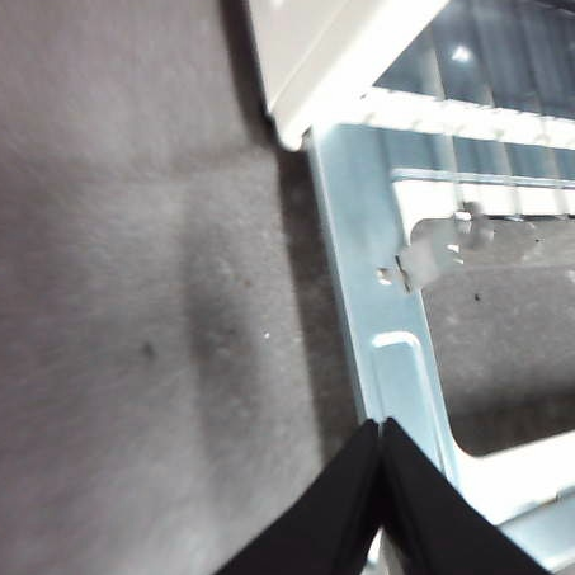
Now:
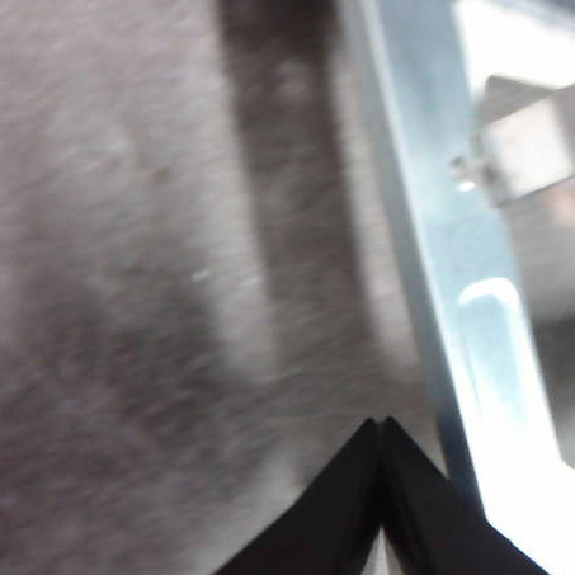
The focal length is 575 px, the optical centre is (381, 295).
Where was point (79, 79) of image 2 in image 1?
[208, 241]
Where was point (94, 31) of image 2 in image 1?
[217, 219]
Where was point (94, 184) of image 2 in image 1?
[213, 290]
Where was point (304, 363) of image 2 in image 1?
[330, 391]
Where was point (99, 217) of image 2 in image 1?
[214, 305]
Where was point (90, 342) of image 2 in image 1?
[206, 365]
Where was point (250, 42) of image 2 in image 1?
[300, 213]
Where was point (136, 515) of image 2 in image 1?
[224, 459]
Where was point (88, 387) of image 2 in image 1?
[203, 388]
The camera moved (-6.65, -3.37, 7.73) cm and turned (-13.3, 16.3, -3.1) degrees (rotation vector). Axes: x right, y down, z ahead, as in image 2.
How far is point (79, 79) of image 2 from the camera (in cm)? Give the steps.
Match in image 1: (208, 241)
Lens distortion: small
Corrected for the turn = (208, 241) rotated by (13.3, -16.3, 3.1) degrees = (-3, 64)
Disparity in x = -3 - 79 = -82 px
Pixels from centre = -3 - 381 = -384 px
Depth = (focal length * move right - pixels from centre * move ahead) / disparity = (575 * (-6.65) - (-384) * 7.73) / (-82) = (-3823.75 - (-2968.32)) / (-82) = -855.43 / (-82) = 10.4 cm
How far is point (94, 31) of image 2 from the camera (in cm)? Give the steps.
Match in image 1: (217, 219)
Lens distortion: small
Corrected for the turn = (217, 219) rotated by (13.3, -16.3, 3.1) degrees = (8, 38)
Disparity in x = 8 - 94 = -86 px
Pixels from centre = 8 - 381 = -373 px
Depth = (focal length * move right - pixels from centre * move ahead) / disparity = (575 * (-6.65) - (-373) * 7.73) / (-86) = (-3823.75 - (-2883.29)) / (-86) = -940.46 / (-86) = 10.9 cm
